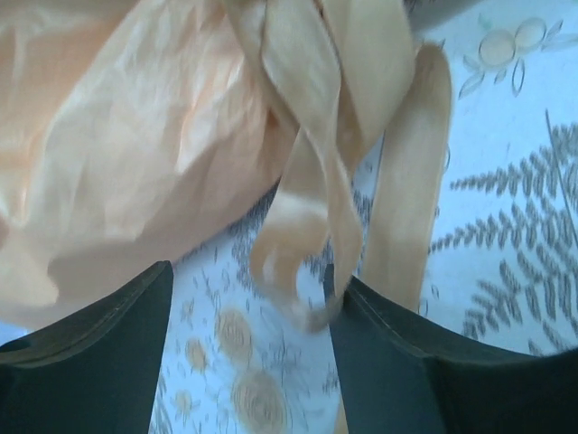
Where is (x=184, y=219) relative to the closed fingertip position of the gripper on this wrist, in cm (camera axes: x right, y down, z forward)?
(-3.5, -1.9, 3.1)

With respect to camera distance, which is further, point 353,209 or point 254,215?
point 254,215

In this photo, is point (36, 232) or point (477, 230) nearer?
point (477, 230)

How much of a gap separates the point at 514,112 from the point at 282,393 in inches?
6.42

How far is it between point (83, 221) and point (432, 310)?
0.157 meters

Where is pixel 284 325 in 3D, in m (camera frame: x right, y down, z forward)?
(-0.002, 0.056, 0.200)

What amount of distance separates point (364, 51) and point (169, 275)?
104mm

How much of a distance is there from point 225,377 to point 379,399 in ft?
0.522

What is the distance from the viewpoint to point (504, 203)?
142 millimetres

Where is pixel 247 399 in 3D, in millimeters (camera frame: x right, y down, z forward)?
(-23, 102, 215)

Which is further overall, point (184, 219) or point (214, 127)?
point (184, 219)

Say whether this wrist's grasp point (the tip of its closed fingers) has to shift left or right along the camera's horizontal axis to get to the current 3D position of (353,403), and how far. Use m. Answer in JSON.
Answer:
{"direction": "right", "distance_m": 0.033}

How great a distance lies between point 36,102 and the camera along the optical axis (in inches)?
6.89

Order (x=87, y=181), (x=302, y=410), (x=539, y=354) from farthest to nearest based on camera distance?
(x=302, y=410) → (x=87, y=181) → (x=539, y=354)

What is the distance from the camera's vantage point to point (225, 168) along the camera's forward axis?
172 millimetres

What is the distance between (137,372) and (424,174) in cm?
12.5

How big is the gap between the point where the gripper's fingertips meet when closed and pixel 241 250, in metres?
0.070

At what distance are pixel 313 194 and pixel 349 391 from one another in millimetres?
67

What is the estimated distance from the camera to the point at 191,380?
24.5 centimetres

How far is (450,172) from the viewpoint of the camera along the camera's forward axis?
6.01 inches

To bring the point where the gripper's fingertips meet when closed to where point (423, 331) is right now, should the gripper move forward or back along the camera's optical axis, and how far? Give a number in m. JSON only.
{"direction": "back", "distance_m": 0.062}

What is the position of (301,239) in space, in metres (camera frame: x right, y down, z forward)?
(0.004, 0.009, 0.155)

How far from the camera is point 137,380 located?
100mm

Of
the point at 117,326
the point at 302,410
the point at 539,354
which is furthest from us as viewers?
the point at 302,410

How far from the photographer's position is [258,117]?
0.518ft

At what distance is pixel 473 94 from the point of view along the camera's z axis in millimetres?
148

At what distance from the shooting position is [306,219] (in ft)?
0.489
